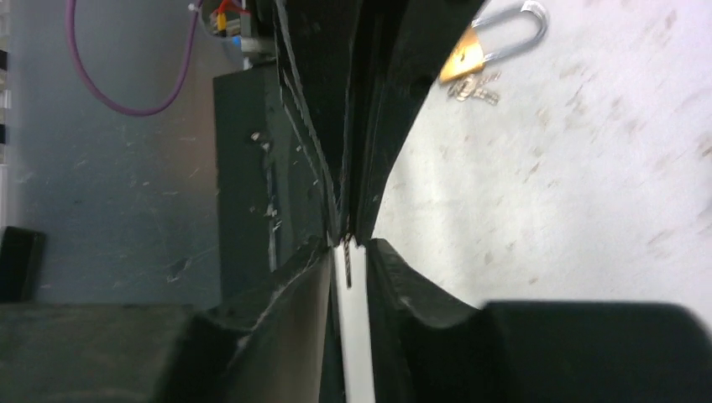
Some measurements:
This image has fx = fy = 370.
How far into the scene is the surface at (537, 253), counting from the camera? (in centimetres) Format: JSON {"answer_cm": 34.5}
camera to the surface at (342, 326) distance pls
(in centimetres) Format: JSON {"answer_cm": 38.8}
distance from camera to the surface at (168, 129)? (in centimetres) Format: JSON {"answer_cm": 47.6}
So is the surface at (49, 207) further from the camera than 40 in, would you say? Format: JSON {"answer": false}
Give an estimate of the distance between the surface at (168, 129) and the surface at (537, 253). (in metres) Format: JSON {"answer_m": 0.461}
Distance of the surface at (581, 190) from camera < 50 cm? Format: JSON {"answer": true}
